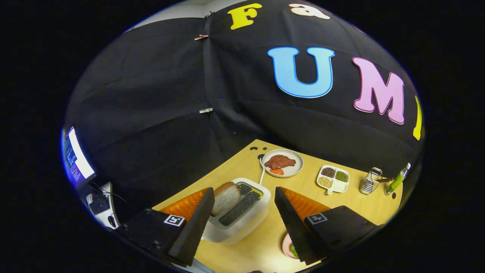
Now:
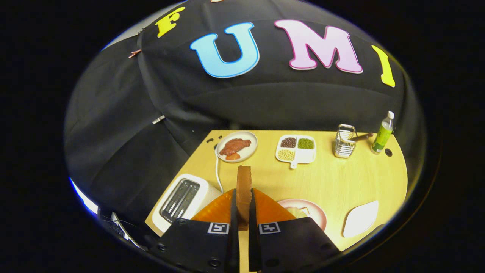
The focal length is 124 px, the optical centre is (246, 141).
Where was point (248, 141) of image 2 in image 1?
[294, 161]
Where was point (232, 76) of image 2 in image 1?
[300, 96]
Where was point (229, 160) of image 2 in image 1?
[273, 173]
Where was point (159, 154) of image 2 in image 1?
[193, 144]
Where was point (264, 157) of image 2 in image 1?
[306, 179]
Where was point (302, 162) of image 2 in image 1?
[335, 191]
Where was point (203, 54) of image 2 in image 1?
[279, 64]
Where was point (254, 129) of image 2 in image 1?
[299, 151]
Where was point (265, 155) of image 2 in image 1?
[307, 177]
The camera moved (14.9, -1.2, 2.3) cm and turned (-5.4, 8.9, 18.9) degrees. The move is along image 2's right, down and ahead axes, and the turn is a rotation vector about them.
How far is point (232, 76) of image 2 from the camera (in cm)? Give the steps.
In image 1: (300, 96)
Lens distortion: too large to triangulate
Estimated depth ≈ 51.8 cm
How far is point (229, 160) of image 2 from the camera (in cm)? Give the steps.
In image 1: (273, 173)
Lens distortion: too large to triangulate
Estimated depth ≈ 52.5 cm
